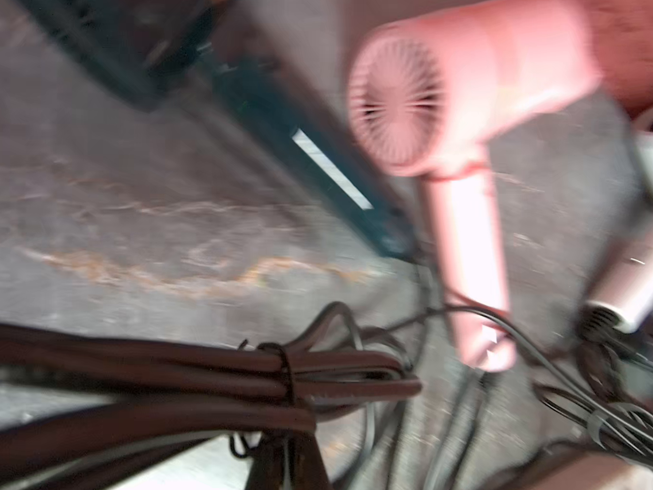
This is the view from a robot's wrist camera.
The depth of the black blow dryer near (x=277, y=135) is 145 mm.
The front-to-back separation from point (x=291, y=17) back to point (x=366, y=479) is 31 mm.
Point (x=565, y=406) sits 320 mm from the camera.
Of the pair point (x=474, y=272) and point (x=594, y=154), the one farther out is point (x=594, y=154).
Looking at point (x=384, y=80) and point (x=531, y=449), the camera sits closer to point (x=384, y=80).
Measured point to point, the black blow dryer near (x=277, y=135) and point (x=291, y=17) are 78 mm apart.
